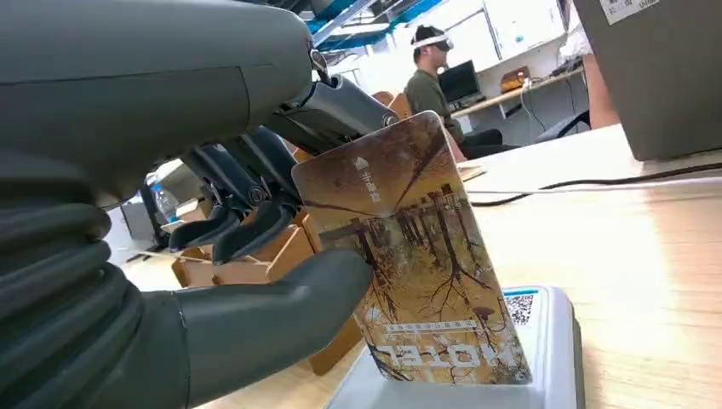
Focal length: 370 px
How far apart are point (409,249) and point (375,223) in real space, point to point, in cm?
Around 1.6 cm.
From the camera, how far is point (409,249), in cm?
Around 13.8 cm.
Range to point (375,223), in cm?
Around 13.6 cm.
